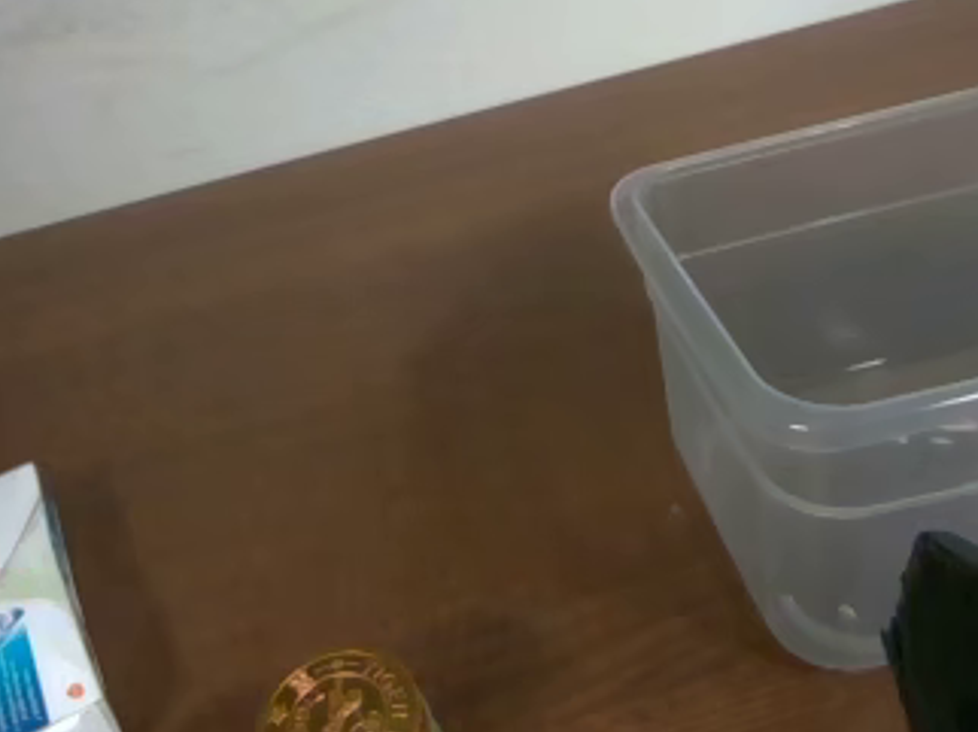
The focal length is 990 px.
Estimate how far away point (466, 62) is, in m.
0.626
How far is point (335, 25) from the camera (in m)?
0.601
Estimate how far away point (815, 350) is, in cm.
34.5
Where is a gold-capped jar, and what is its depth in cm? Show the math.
Position in the image: (347, 730)
Edge pixels: (259, 718), (429, 718)
Apparent span = 429 − 259 = 170 px
Physical span ≈ 3.9 cm
Distance = focal length × physical span ÷ apparent span = 990 × 3.9 ÷ 170 = 22.7 cm
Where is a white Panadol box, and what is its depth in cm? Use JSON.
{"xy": [31, 730], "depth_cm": 26.5}
